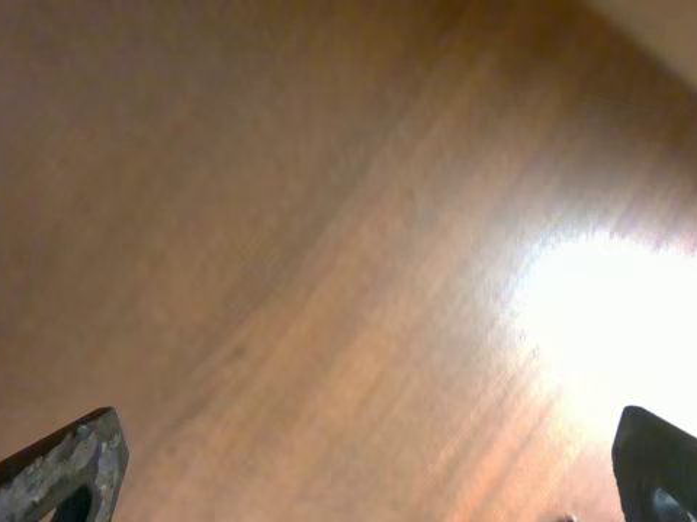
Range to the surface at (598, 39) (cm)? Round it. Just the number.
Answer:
36
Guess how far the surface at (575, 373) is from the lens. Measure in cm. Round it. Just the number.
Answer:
39
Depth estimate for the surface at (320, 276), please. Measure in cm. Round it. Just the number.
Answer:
37
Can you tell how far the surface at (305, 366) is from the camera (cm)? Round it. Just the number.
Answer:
37
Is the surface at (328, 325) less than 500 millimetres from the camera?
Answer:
yes
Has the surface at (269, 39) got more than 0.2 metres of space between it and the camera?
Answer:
yes
